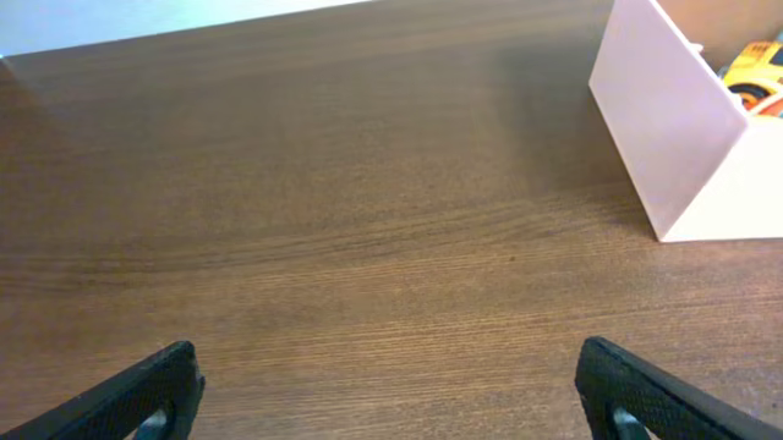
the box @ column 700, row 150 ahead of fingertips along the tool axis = 15 cm.
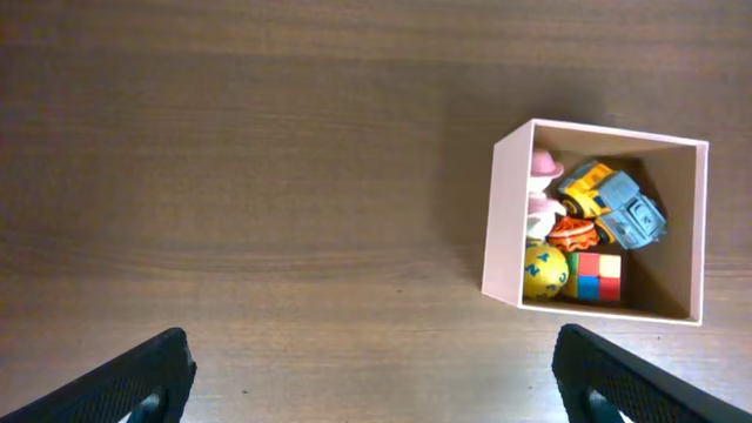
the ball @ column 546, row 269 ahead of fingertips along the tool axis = 27 cm.
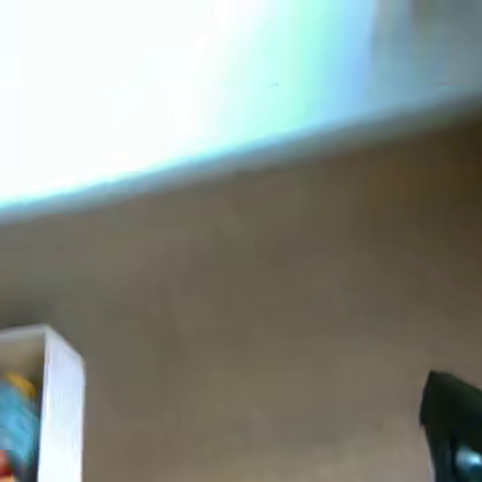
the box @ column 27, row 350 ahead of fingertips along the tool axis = 26 cm.
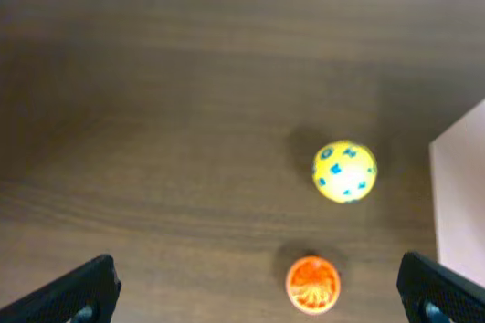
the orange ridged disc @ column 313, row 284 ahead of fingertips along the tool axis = 14 cm.
